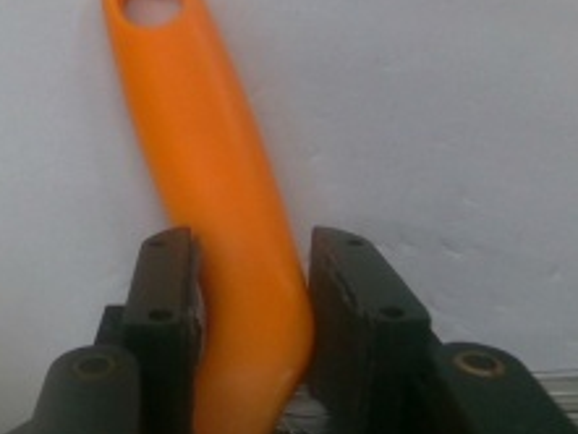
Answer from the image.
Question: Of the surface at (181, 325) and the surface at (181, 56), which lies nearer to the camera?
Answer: surface at (181, 325)

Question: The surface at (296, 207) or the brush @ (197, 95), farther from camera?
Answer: surface at (296, 207)

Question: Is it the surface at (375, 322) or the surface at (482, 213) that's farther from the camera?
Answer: surface at (482, 213)

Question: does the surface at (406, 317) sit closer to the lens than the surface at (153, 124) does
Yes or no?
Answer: Yes

